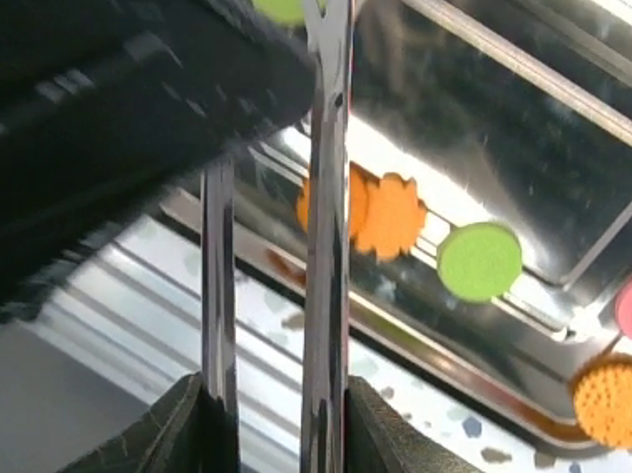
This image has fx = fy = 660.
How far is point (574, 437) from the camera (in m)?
0.39
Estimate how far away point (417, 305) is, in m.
0.39
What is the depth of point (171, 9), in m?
0.09
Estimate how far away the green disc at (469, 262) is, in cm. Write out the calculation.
True span ≈ 4.4 cm
Edge pixels: (438, 262), (522, 262)
Span in pixels = 522 - 438 = 84 px
Distance = focal length · true span / span in pixels = 660 · 4.4 / 84 = 34.6 cm
